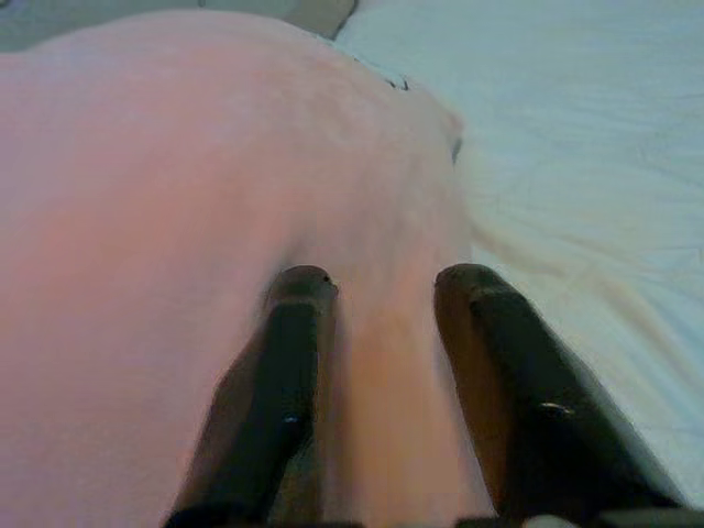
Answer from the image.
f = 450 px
The pink pillow at <166, 197> appears at a camera distance of 10.5 centimeters.
Given point <476, 64> and the white quilted bed at <572, 164>, the farther one from the lens is point <476, 64>.
The photo places point <363, 366> at a depth of 11.0 centimeters.
In this photo, of point <503, 108> and point <198, 116>, the one closer to the camera is point <198, 116>.
A straight line from the white quilted bed at <572, 164> to the pink pillow at <166, 197> would be 33.3 centimeters long.
